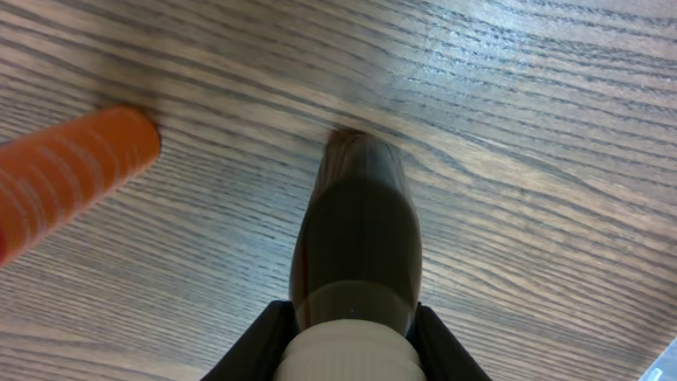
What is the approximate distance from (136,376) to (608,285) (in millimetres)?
243

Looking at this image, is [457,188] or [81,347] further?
[81,347]

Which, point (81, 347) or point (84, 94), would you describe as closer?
point (84, 94)

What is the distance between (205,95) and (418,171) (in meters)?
0.087

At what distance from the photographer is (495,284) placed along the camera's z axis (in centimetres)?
17.0

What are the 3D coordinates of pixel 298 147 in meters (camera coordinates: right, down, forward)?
(-0.016, -0.017, 0.151)

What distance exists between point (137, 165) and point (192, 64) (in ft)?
0.138

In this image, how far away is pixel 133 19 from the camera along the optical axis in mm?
136

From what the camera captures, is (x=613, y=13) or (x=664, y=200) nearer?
(x=613, y=13)

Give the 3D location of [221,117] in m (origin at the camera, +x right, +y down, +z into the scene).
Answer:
(-0.045, -0.028, 0.148)

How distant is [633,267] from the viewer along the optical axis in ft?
0.531

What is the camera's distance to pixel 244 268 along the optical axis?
0.576 ft

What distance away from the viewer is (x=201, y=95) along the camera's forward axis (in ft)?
0.476

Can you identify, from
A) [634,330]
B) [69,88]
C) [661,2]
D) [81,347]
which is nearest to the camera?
[661,2]

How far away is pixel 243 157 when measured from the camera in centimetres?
15.4

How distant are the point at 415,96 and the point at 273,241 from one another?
86 mm

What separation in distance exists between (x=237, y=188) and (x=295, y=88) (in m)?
0.049

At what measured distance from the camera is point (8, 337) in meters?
0.204

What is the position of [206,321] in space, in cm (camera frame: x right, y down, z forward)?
(-6.6, 6.5, 19.1)

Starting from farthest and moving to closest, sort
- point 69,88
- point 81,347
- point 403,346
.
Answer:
point 81,347 > point 69,88 > point 403,346

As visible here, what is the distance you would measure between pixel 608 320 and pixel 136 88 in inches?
9.03

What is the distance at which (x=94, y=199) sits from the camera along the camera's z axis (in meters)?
0.120

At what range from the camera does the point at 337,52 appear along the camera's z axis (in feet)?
0.444
